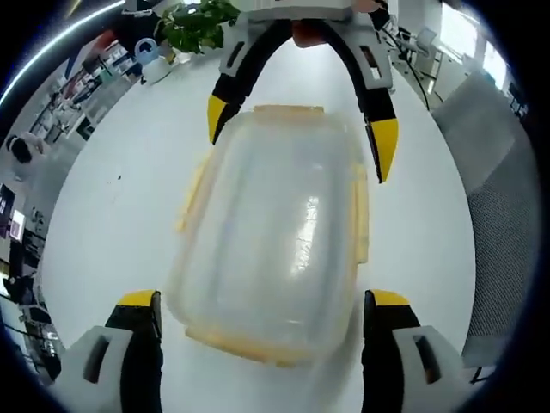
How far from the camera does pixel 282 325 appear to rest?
0.435 ft

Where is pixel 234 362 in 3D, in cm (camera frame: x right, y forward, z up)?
(-3.5, 12.5, -14.8)

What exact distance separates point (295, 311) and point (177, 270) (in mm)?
128

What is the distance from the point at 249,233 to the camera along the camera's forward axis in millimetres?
171

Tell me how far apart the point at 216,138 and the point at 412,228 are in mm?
225

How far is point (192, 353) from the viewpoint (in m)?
0.132

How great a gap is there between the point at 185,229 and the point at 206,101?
264 millimetres

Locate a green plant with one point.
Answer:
[198,21]

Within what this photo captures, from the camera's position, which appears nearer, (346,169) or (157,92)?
(346,169)

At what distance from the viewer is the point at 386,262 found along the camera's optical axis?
0.470 ft

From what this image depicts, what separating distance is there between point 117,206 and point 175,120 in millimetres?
196

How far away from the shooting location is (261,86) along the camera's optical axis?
29.2 centimetres

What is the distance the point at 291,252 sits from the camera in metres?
0.157

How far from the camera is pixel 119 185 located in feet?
0.830

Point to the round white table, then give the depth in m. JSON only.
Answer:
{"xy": [120, 215], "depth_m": 0.222}

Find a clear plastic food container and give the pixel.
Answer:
[275,232]

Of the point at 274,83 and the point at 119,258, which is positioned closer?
the point at 119,258

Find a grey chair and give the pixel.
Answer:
(507, 198)

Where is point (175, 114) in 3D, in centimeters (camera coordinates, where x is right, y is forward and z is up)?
(-19.9, 30.7, 19.6)

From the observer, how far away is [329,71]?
0.962 ft
